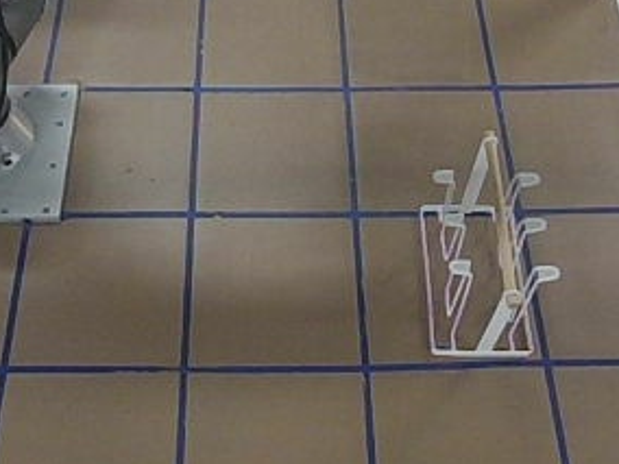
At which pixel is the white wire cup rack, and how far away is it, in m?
(480, 286), 1.116 m
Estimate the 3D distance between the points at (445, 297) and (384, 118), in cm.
32.3
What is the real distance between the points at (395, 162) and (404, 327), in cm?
27.5
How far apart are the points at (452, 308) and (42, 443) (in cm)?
56.3
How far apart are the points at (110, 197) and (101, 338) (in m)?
0.23
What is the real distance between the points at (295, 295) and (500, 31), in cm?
60.8
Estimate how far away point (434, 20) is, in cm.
137.4
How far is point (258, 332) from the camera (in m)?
1.09
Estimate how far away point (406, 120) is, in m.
1.27
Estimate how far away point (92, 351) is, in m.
1.08
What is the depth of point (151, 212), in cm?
118.5
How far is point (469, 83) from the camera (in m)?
1.30
